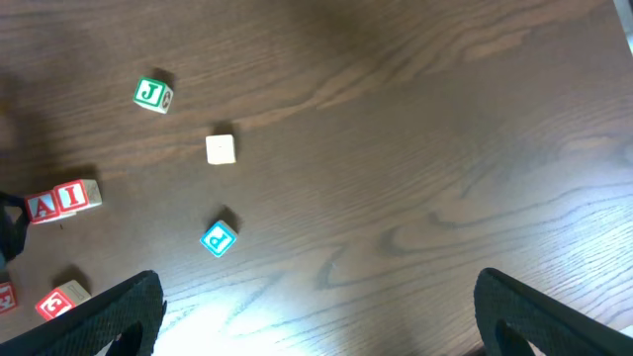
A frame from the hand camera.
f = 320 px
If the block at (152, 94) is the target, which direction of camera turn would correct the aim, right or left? left
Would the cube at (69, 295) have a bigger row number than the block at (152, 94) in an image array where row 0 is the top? yes
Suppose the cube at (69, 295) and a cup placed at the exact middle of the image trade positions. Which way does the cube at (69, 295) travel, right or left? right
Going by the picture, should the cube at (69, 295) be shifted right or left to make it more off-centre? left
